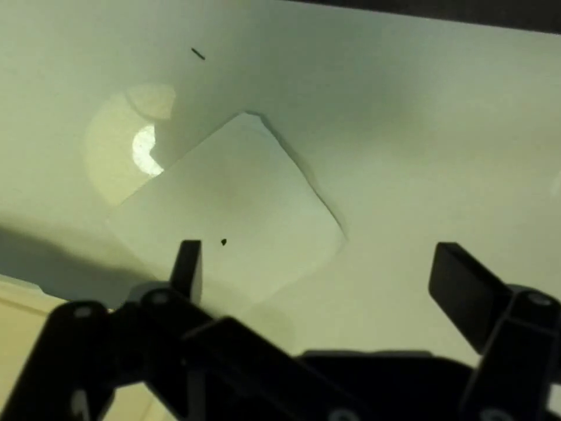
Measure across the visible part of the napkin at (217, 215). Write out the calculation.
Physical span: about 11.7 cm
Endpoints: (178, 162), (274, 292)
Apparent span = sqrt((274 - 178)^2 + (292 - 162)^2) = 162 px
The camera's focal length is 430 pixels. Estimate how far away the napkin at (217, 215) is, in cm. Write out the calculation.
Depth = focal length * physical span / apparent span = 430 * 11.7 / 162 = 31.1 cm
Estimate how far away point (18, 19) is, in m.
0.242
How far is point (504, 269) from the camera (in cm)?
32.7
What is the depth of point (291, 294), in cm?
31.6
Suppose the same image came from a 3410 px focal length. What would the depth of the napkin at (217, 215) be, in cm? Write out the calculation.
Depth = focal length * physical span / apparent span = 3410 * 11.7 / 162 = 246.3 cm
